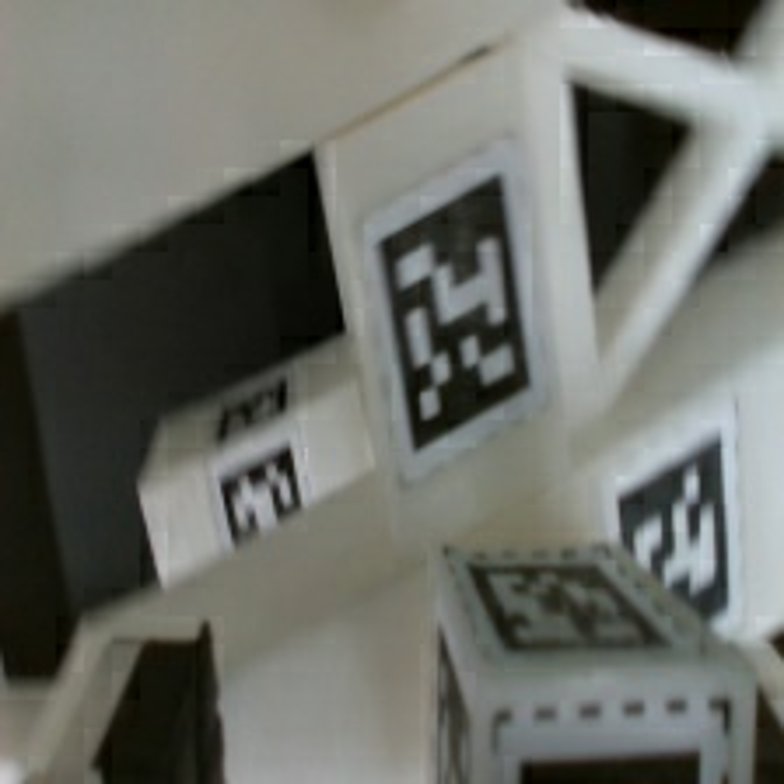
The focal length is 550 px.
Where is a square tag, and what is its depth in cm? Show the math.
Position in the image: (449, 260)
Edges: (380, 317), (530, 302)
Span in pixels = √((530 - 380)² + (317 - 302)²) = 151 px
Real span ≈ 2.6 cm
Depth = focal length × real span / span in pixels = 550 × 2.6 / 151 = 9.5 cm
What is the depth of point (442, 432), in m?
0.10
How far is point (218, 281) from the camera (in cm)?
19.2
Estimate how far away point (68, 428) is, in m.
0.21
